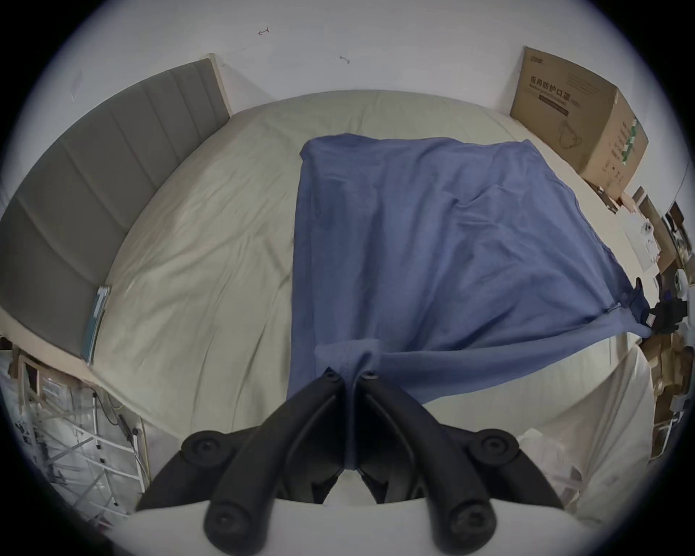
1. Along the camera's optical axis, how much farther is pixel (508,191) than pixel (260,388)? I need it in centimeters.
~9.0cm.
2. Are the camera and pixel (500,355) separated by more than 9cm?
Yep.
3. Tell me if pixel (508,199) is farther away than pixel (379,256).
Yep.
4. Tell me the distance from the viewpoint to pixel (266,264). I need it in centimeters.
~21.3cm.
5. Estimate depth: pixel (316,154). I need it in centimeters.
~29.3cm.
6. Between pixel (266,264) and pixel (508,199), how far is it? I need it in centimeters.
~34.3cm.
